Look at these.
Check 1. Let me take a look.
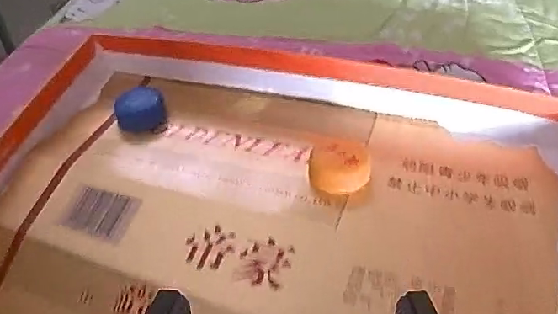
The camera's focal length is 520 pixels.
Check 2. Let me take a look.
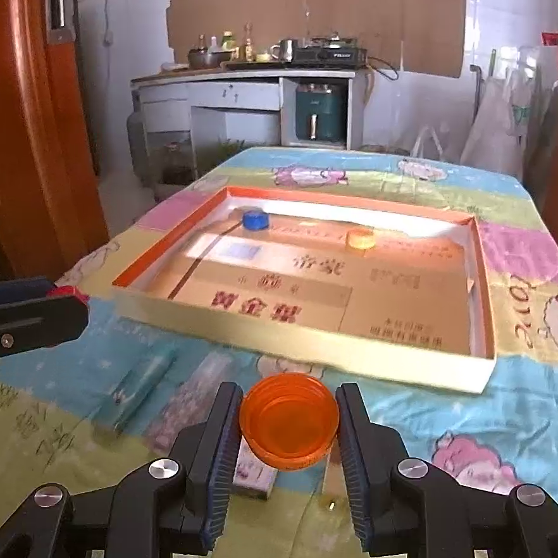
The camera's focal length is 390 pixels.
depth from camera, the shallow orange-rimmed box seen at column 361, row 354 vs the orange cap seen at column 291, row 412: farther
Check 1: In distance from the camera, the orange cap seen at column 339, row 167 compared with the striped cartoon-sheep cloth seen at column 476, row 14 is closer.
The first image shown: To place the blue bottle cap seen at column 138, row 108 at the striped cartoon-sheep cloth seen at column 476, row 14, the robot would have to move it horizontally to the right in the image.
